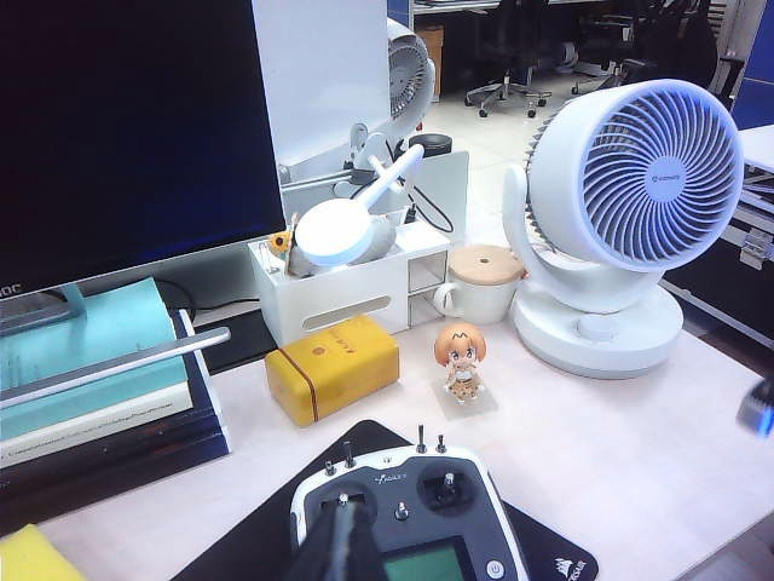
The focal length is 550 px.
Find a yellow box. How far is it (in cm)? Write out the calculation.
Pixel: (331, 368)
Opposite edges: (273, 396), (391, 337)
Span in the image = √((391 − 273)² + (396 − 337)²) = 132 px
Actual span ≈ 15.0 cm
Depth = focal length × actual span / span in the image = 550 × 15.0 / 132 = 62.5 cm
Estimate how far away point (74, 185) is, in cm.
49.0
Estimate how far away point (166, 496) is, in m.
0.533
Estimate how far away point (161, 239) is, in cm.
55.1
